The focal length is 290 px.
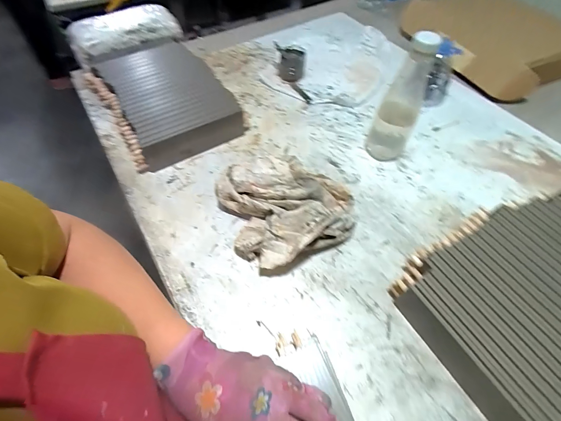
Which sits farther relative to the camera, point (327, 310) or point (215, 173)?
point (215, 173)

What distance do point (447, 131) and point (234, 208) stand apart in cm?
50.4

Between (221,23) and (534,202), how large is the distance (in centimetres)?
222.6

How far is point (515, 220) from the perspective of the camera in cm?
44.9

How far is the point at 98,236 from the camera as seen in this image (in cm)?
33.1

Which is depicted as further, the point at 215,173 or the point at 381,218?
the point at 215,173

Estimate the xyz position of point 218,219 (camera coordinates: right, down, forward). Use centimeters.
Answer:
(-11.0, 1.7, 52.0)

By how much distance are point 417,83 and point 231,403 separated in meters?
0.527

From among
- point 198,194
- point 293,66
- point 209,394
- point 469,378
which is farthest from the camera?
point 293,66

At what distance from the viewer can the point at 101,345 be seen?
19.9cm

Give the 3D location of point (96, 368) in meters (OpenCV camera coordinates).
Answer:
(-0.116, 0.100, 0.185)

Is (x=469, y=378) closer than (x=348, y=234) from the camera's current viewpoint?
Yes

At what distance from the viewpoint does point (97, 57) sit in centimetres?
72.1

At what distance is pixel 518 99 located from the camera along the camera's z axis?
68.6 centimetres

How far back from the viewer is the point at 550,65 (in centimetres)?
68.5

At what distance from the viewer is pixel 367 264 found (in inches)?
18.66

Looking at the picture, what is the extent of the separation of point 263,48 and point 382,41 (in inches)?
13.02

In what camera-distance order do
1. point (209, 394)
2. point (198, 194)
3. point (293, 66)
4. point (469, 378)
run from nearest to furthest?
point (209, 394)
point (469, 378)
point (198, 194)
point (293, 66)

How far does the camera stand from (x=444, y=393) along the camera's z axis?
37.6cm

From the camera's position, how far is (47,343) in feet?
0.565

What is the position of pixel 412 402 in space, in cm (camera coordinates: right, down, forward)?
(16.5, 24.1, 36.9)

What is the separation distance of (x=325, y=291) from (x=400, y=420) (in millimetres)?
177

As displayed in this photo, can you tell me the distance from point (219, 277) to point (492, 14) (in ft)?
3.251
